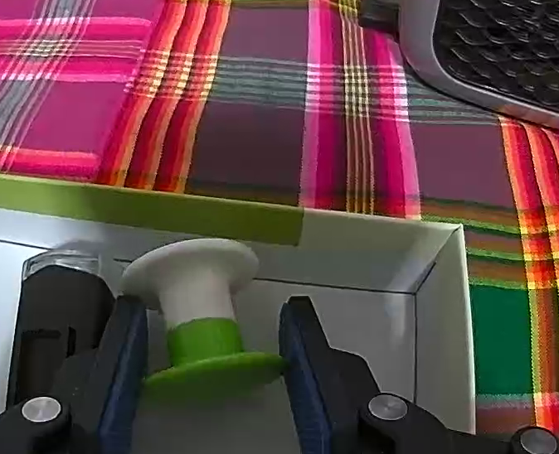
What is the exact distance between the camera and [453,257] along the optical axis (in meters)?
0.113

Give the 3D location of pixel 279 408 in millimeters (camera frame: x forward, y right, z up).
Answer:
(125, 1, -46)

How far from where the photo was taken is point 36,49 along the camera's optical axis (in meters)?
0.199

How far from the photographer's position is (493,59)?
0.158m

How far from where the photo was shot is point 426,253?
0.124 m

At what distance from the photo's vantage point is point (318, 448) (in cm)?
8.2

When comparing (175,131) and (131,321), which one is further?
(175,131)

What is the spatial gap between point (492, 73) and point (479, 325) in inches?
3.39

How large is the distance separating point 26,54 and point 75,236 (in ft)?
0.385

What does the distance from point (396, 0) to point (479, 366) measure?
0.163m

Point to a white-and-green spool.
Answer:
(202, 316)

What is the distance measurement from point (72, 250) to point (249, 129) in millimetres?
74

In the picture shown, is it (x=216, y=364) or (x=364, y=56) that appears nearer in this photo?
(x=216, y=364)

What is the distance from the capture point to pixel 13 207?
0.125 meters

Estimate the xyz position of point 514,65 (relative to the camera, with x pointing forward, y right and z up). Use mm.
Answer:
(158, 83, 54)

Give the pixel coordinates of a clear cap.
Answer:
(64,259)

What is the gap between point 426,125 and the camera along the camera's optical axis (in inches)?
7.12

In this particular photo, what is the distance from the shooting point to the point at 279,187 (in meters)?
0.163

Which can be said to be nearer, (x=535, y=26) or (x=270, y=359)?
(x=270, y=359)
